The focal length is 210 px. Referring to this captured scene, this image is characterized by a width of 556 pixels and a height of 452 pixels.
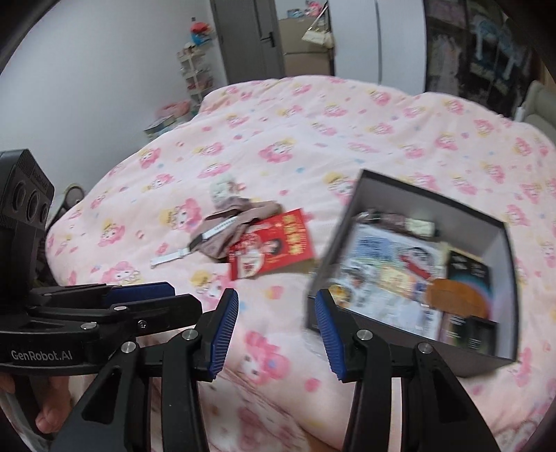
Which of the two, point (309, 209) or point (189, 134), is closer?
point (309, 209)

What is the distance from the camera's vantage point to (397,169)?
0.444 metres

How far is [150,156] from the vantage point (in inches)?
22.52

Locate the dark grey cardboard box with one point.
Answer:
[500, 351]

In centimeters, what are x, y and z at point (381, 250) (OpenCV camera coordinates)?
(15.8, 1.9, 29.1)

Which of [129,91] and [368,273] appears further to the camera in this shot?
[129,91]

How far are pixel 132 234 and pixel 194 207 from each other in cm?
16.5

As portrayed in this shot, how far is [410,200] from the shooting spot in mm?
298

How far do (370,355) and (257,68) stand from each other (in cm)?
289.0

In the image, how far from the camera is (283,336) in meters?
0.257

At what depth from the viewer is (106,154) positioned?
4.668 ft

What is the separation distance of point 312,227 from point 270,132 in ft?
1.134

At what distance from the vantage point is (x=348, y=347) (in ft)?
0.235

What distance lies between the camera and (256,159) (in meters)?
0.511

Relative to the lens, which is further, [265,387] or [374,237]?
[374,237]

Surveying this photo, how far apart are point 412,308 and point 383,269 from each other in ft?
0.227

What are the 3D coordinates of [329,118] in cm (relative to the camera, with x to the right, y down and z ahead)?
(19.0, -42.1, 65.5)

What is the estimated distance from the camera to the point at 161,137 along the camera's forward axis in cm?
60.3
